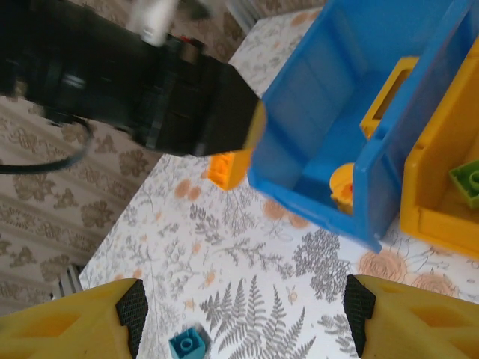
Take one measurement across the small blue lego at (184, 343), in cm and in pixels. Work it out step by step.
Real size ≈ 4.0 cm
Endpoints: (169, 343), (204, 343)
Size in pixels = 204 - 169 = 35 px
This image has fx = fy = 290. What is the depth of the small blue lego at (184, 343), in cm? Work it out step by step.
Distance from the camera = focal length · real size / size in pixels = 290 · 4.0 / 35 = 33.1 cm
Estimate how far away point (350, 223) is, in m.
0.246
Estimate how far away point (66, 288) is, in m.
0.611
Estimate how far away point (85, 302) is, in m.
0.073
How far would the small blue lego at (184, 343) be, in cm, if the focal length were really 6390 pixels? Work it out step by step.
Distance from the camera = focal length · real size / size in pixels = 6390 · 4.0 / 35 = 730.3 cm
